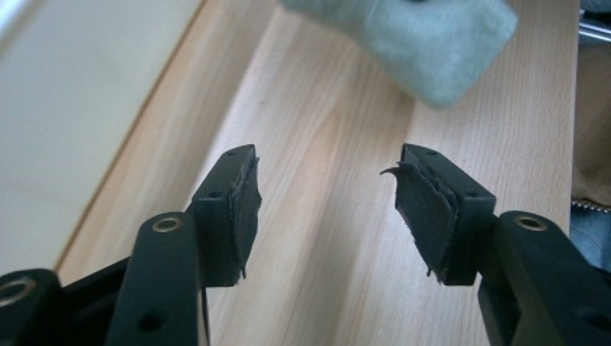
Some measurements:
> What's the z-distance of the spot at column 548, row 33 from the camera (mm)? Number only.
183
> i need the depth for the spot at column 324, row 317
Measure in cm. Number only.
13.3
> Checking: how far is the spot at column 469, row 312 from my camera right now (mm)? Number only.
134
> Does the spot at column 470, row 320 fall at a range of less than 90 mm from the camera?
No.
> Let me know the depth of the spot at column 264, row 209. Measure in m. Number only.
0.149
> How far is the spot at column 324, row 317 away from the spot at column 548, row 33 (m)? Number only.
0.203
